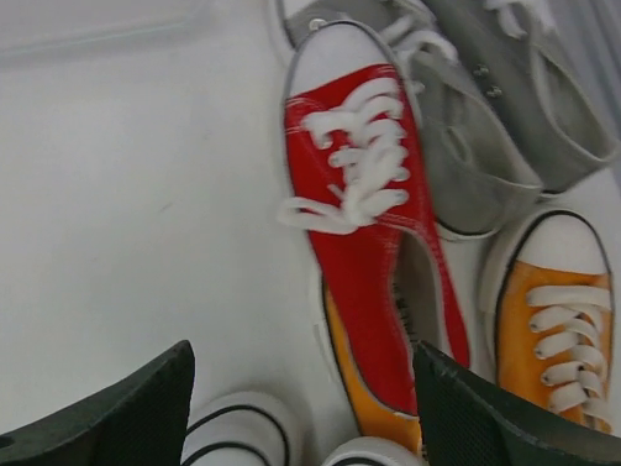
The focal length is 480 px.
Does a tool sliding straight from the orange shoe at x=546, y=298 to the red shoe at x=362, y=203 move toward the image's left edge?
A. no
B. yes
B.

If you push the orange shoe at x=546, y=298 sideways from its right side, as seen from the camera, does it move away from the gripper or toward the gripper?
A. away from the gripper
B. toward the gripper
B.

